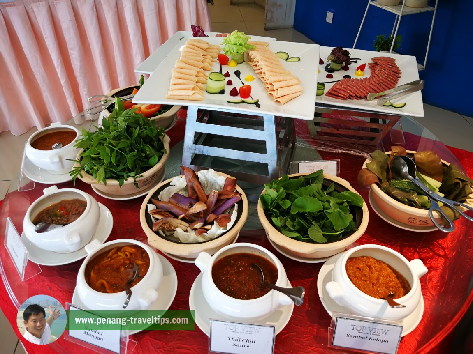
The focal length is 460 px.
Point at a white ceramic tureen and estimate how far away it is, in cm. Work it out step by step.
Location: (367, 301)
Opposite edges: (326, 284), (420, 283)
Size in pixels = √((420 - 326)² + (284 - 283)²) = 94 px
Physical size ≈ 15.3 cm
Distance from the camera = focal length · physical size / size in pixels = 460 · 15.3 / 94 = 74.9 cm
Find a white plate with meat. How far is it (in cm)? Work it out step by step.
Location: (361, 87)
Opposite edges: (318, 77), (421, 92)
Size in pixels = √((421 - 318)² + (92 - 77)²) = 104 px
Physical size ≈ 28.9 cm
Distance from the camera = focal length · physical size / size in pixels = 460 · 28.9 / 104 = 127.8 cm
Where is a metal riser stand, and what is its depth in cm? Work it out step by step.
Location: (239, 144)
Opposite edges: (184, 136), (293, 151)
Size in pixels = √((293 - 184)² + (151 - 136)²) = 110 px
Physical size ≈ 25.8 cm
Distance from the camera = focal length · physical size / size in pixels = 460 · 25.8 / 110 = 107.9 cm
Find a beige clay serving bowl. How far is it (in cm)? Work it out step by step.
Location: (316, 247)
Opposite edges: (271, 240), (368, 217)
Size in pixels = √((368 - 271)² + (240 - 217)²) = 100 px
Physical size ≈ 18.2 cm
Distance from the camera = focal length · physical size / size in pixels = 460 · 18.2 / 100 = 83.7 cm
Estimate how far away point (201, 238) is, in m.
0.852
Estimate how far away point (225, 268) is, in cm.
78.6
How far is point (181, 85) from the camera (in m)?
1.001
